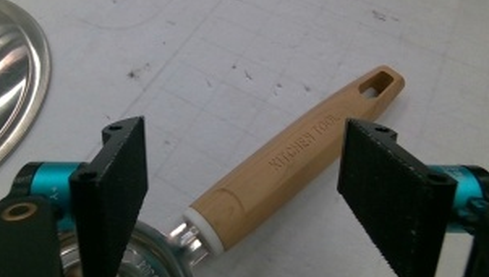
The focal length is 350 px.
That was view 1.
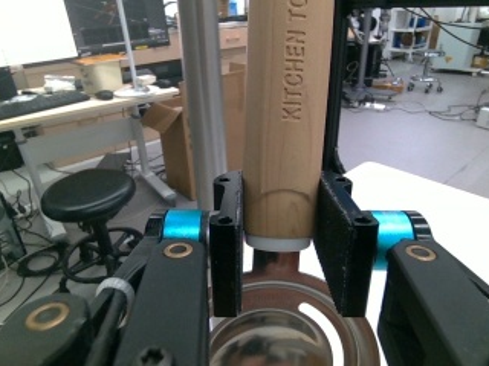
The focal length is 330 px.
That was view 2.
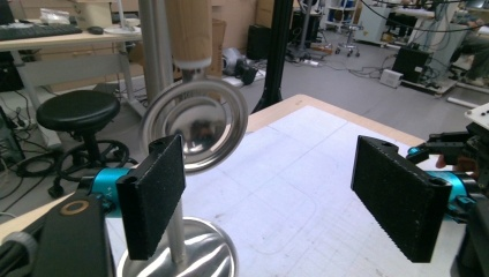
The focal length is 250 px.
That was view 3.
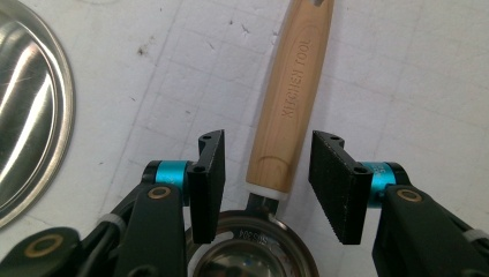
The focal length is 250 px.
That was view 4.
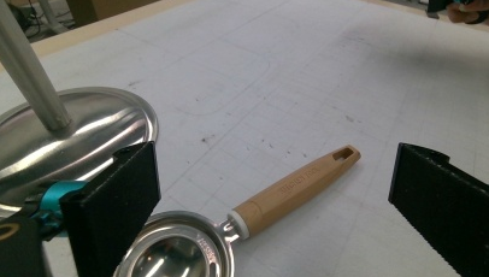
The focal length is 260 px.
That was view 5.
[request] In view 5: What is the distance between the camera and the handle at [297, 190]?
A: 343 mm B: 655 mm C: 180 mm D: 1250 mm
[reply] C
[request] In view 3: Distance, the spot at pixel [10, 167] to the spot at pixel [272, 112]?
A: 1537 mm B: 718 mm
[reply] A
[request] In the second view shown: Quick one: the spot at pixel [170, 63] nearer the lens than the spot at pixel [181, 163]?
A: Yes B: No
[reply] B
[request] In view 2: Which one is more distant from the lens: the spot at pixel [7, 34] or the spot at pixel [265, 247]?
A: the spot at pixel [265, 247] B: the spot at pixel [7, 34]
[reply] B
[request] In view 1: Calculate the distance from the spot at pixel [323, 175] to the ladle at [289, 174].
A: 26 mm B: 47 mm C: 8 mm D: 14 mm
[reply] A
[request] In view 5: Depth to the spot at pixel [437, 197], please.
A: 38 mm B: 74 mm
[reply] B
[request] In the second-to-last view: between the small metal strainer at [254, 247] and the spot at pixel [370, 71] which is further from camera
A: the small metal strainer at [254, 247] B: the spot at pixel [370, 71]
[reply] B
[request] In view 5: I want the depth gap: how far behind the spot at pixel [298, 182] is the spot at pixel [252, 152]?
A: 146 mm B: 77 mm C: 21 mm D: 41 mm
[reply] D
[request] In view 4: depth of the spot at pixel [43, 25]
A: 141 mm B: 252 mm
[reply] A
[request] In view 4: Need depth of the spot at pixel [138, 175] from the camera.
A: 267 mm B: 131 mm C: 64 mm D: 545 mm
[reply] B
